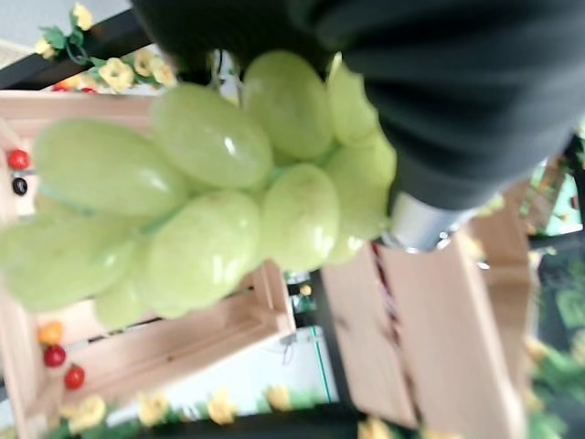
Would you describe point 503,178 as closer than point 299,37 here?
Yes

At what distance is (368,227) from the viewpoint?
0.325 feet

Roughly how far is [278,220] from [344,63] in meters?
0.043

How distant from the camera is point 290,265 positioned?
92 millimetres

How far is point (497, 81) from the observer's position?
4.6cm

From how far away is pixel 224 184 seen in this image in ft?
0.277

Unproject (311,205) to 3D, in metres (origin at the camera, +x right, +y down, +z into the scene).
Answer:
(0.004, -0.009, 0.084)

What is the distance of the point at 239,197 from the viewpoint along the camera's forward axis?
8.5 centimetres

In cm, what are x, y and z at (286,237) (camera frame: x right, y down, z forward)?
(-0.4, 0.0, 8.5)

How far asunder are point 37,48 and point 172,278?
0.458 m

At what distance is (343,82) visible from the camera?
0.304ft

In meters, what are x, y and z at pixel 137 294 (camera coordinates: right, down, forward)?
(-0.046, 0.017, 0.083)

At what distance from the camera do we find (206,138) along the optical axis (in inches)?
3.08

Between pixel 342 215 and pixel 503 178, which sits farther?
pixel 342 215

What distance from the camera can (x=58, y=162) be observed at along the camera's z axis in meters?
0.074

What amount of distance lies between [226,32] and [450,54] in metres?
0.064

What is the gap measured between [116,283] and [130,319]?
0.015 m

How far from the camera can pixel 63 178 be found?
2.94 inches

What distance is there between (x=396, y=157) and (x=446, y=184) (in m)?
0.014

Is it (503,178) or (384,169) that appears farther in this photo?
(384,169)

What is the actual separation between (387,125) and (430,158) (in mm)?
13
